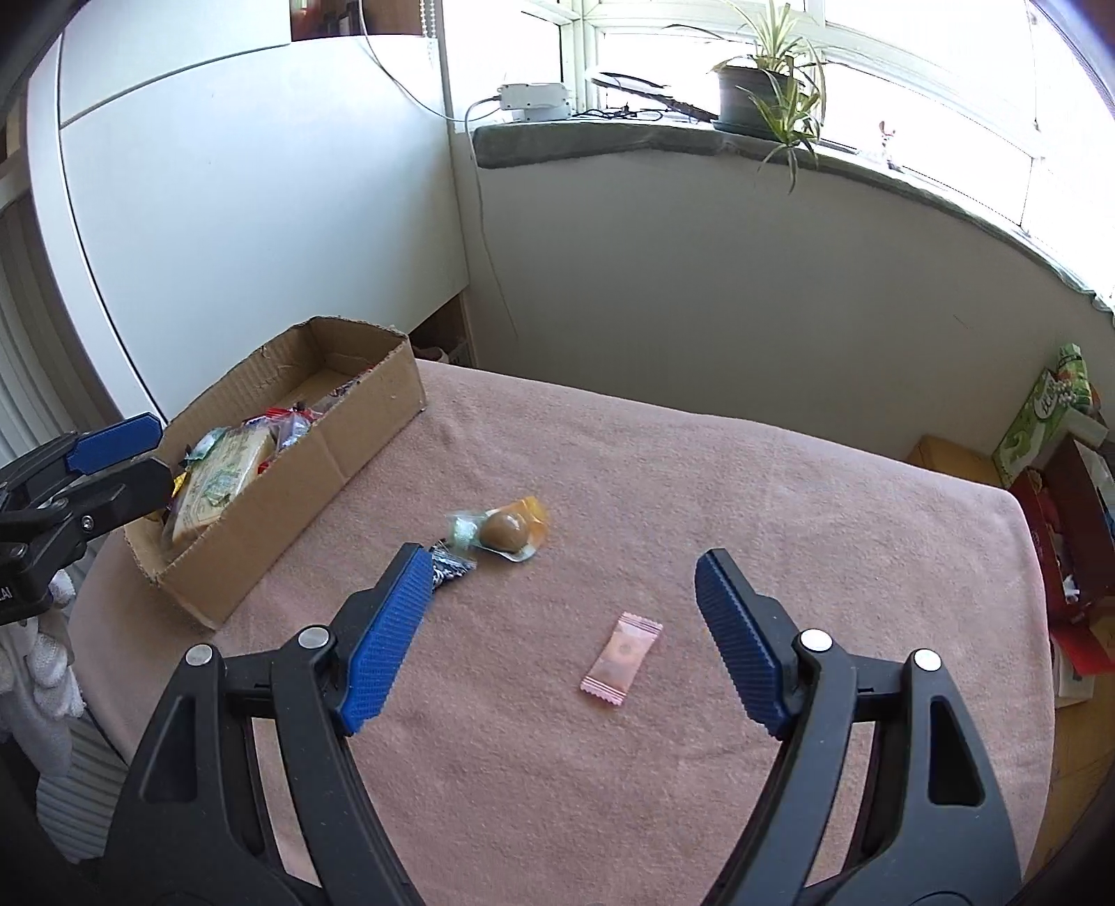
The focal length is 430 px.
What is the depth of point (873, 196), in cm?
42.2
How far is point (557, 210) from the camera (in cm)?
64.3
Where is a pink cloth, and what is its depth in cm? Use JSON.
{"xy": [513, 787], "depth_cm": 14.6}
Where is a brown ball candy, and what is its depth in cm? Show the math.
Location: (505, 533)
Opposite edges: (480, 526), (529, 536)
Size in the image = sqrt((529 - 480)**2 + (536 - 526)**2) = 50 px
Physical size ~ 2.9 cm
Depth = focal length * physical size / size in the image = 430 * 2.9 / 50 = 24.9 cm
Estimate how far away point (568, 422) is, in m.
0.32
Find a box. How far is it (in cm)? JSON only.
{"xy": [319, 353], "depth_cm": 38.5}
